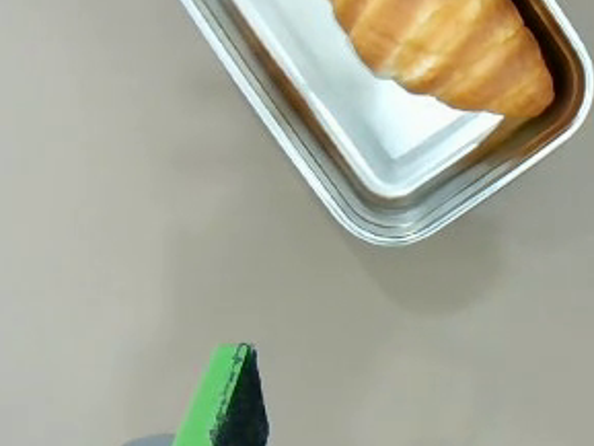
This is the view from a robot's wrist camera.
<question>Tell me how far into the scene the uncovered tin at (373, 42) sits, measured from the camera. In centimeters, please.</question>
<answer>31.5</answer>
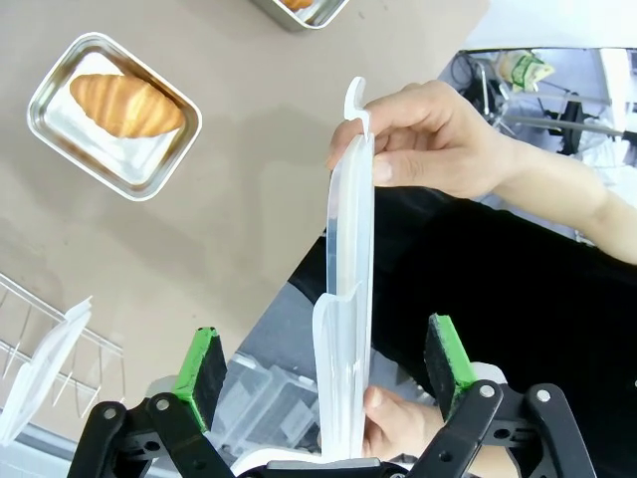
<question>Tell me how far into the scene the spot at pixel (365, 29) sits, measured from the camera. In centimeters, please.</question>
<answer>50.0</answer>
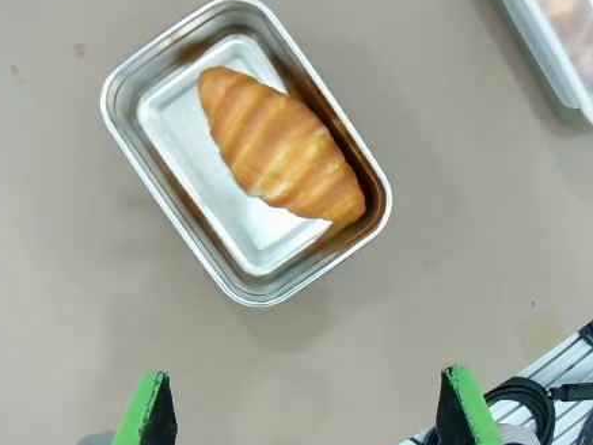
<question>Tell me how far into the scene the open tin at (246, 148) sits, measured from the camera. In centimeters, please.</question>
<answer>31.7</answer>
